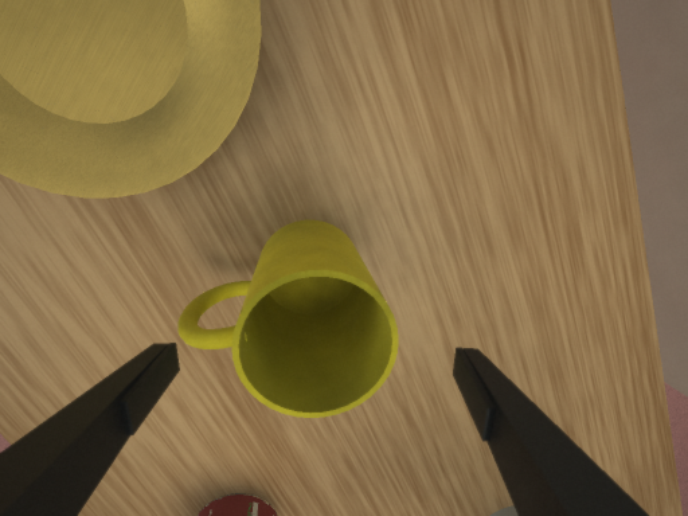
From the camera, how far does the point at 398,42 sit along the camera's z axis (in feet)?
0.777

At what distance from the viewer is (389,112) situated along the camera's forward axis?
9.79 inches

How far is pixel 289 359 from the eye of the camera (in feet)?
0.704

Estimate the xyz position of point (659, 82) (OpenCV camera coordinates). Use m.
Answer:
(0.410, -0.228, 0.476)

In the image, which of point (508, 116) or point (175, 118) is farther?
point (508, 116)

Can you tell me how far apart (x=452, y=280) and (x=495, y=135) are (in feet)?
0.367

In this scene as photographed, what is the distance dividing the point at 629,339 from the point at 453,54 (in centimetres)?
29.1

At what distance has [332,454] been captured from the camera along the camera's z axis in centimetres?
32.7

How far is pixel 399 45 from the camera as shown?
0.779 feet

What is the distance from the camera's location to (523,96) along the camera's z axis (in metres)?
0.256

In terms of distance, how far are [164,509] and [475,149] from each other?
39.6cm

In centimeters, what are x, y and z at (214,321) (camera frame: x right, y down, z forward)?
(-9.8, 4.8, 27.7)

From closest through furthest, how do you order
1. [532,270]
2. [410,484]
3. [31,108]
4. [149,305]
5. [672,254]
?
[31,108] < [149,305] < [532,270] < [410,484] < [672,254]

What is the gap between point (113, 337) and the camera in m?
0.271

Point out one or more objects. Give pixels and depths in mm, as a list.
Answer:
- mug (304, 324): 263 mm
- plate (120, 89): 223 mm

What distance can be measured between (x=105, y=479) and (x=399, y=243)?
0.312 meters

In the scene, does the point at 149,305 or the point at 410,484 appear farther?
the point at 410,484

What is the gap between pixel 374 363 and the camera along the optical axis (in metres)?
0.188
